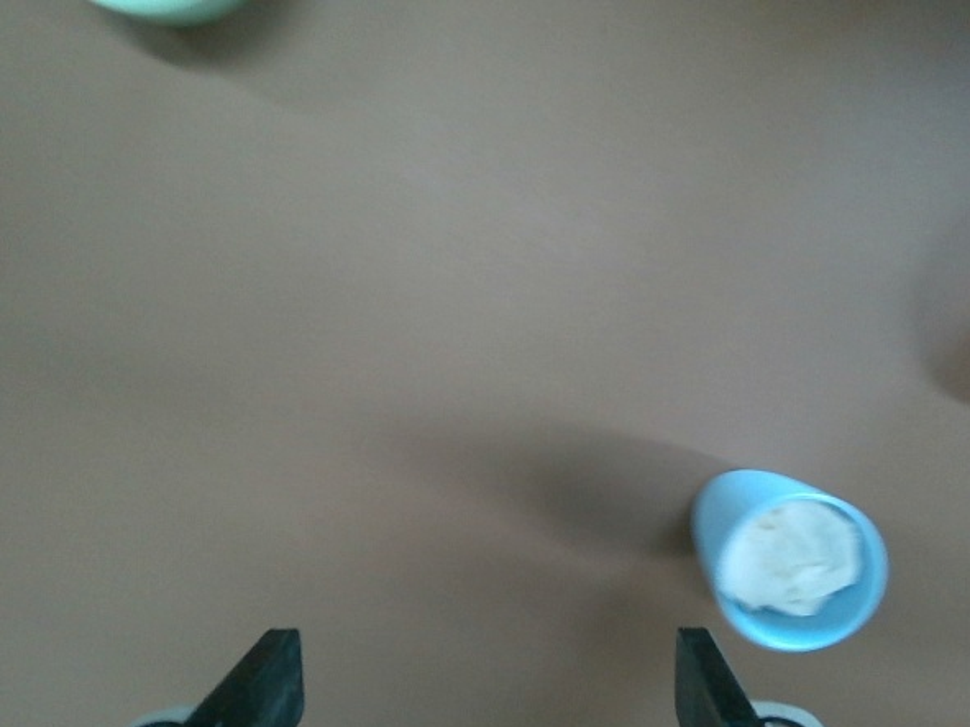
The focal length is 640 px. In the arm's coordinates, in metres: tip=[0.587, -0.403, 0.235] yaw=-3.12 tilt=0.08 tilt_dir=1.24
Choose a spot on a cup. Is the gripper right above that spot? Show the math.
Cup: at (734, 496)
Spot straight below the gripper: (524, 439)
Error right in the picture: about 0.114 m
Error up in the picture: about -0.018 m
Picture right, in the arm's axes = (cos(yaw), sin(yaw)) = (cos(-3.12), sin(-3.12)) = (-1.000, -0.022)
Picture up, in the arm's axes = (-sin(yaw), cos(yaw)) = (0.022, -1.000)
Move = error right * picture right + error up * picture up = 0.114 * (-1.000, -0.022) + (-0.018) * (0.022, -1.000) = (-0.114, 0.015) m
New position = tip + move = (0.587, -0.403) + (-0.114, 0.015) = (0.473, -0.388) m
Distance to move = sqrt((-0.114)^2 + 0.015^2) = 0.115 m
Lined up (within 0.02 m)? 0.115 >= 0.02, so no
